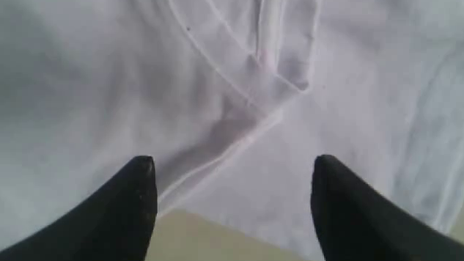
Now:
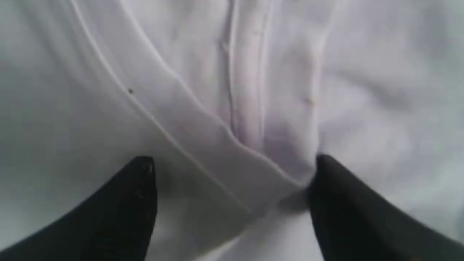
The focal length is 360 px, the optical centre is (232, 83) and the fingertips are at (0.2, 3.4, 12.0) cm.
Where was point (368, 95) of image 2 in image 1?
[350, 35]
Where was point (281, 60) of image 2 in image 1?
[295, 6]
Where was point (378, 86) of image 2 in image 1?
[357, 29]
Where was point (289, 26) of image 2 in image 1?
out of view
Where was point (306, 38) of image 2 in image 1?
out of view
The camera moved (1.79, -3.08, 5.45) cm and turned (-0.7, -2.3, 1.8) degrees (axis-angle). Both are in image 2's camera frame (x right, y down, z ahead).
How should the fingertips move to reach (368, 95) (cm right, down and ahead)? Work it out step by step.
Same point in image 1: (350, 35)
Lens distortion: small
Without the rotation = (350, 35) rotated by (0.7, 2.3, -1.8) degrees = (365, 26)
Parallax in y = 26 - 95 = -69 px
Pixels from centre = 26 - 83 = -57 px
Depth = (focal length * move down - pixels from centre * move ahead) / parallax = (360 * (-3.08) - (-57) * 5.45) / (-69) = (-1108.8 - (-310.65)) / (-69) = -798.15 / (-69) = 11.6 cm
Right of the camera = (x - centre x) * depth / focal length = (368 - 232) * 11.6 / 360 = 4.4 cm
Down from the camera = (y - centre y) * depth / focal length = (95 - 83) * 11.6 / 360 = 0.4 cm
From the fingertips = (right, down, depth) - fingertips = (4.4, 0.4, 11.6) - (0.2, 3.4, 12.0) = (4.2, -3.0, -0.4) cm
If I closed now, would that point be between the fingertips? no
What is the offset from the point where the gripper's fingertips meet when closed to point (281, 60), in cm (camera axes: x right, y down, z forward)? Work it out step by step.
Same point in image 1: (295, 6)
Lens distortion: small
Without the rotation = (295, 6) rotated by (0.7, 2.3, -1.8) degrees = (308, -1)
Parallax in y = -1 - 60 = -61 px
Pixels from centre = -1 - 83 = -84 px
Depth = (focal length * move down - pixels from centre * move ahead) / parallax = (360 * (-3.08) - (-84) * 5.45) / (-61) = (-1108.8 - (-457.8)) / (-61) = -651 / (-61) = 10.7 cm
Right of the camera = (x - centre x) * depth / focal length = (281 - 232) * 10.7 / 360 = 1.5 cm
Down from the camera = (y - centre y) * depth / focal length = (60 - 83) * 10.7 / 360 = -0.7 cm
From the fingertips = (right, down, depth) - fingertips = (1.5, -0.7, 10.7) - (0.2, 3.4, 12.0) = (1.3, -4.1, -1.3) cm
If I closed now, would that point be between the fingertips? no
